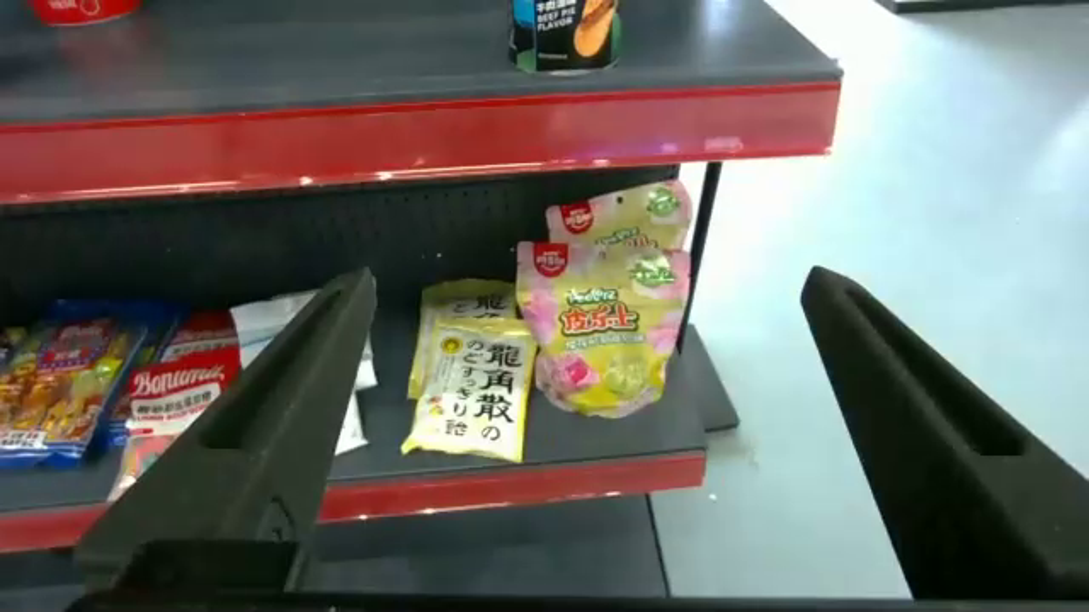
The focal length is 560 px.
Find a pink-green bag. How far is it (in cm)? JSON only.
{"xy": [615, 306], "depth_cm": 55.7}
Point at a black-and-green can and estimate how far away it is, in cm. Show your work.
Position in the image: (565, 31)
Edge pixels: (511, 36), (618, 36)
Span in pixels = 618 - 511 = 107 px
True span ≈ 5.7 cm
Distance = focal length · true span / span in pixels = 560 · 5.7 / 107 = 29.8 cm
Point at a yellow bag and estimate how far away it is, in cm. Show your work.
Position in the image: (477, 383)
Edge pixels: (426, 382), (527, 395)
Span in pixels = √((527 - 426)² + (395 - 382)²) = 102 px
True span ≈ 11.7 cm
Distance = focal length · true span / span in pixels = 560 · 11.7 / 102 = 64.2 cm
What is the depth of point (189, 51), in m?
0.356
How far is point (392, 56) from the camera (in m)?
0.335
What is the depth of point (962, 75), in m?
2.248
